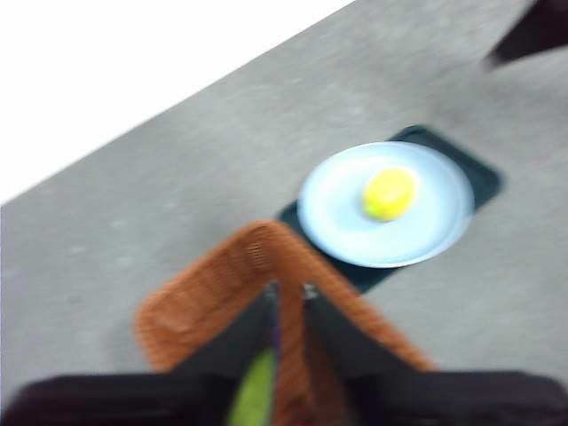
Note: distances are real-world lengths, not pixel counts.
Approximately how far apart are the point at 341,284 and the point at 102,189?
1.483 feet

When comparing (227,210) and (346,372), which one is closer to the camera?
(346,372)

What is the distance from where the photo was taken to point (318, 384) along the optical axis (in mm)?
102

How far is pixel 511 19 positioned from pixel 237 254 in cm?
66.6

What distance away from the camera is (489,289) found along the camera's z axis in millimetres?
440

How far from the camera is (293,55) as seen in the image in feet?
2.60

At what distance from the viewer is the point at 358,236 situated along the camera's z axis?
0.51 meters

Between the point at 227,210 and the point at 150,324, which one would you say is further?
the point at 227,210

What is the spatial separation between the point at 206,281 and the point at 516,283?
34.4cm

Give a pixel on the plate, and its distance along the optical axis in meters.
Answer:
[337, 223], 0.523 meters

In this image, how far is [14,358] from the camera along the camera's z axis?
0.50 m

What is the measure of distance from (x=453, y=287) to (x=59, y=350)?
471 mm

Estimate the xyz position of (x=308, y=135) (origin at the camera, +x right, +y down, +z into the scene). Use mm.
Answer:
(28, -126, 647)

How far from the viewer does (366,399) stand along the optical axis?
0.07 metres

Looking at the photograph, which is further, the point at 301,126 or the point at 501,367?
the point at 301,126

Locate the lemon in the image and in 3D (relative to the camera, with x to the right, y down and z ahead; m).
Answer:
(390, 193), at (0.118, -0.023, 0.475)

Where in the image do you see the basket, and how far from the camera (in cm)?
(221,283), 47.8 cm

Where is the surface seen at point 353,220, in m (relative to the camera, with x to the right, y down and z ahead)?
(0.082, 0.009, 0.522)

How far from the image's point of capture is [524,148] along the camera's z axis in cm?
54.9

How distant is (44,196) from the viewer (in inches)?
26.59
